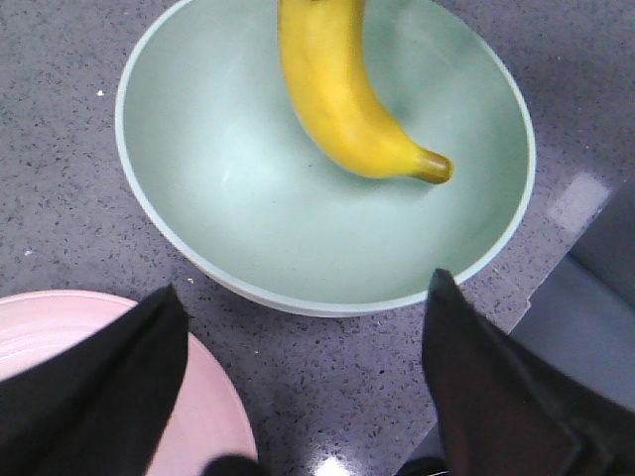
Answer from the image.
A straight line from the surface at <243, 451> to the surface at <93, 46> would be 11.5 inches long.
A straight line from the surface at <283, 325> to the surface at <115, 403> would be 7.8 inches long.
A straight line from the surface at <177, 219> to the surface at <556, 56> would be 13.7 inches long.
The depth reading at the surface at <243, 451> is 8.9 inches.
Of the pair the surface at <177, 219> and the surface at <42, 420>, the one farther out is the surface at <177, 219>.
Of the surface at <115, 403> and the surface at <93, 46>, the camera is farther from the surface at <93, 46>.
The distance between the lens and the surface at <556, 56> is 16.1 inches.
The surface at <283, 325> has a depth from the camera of 10.9 inches.
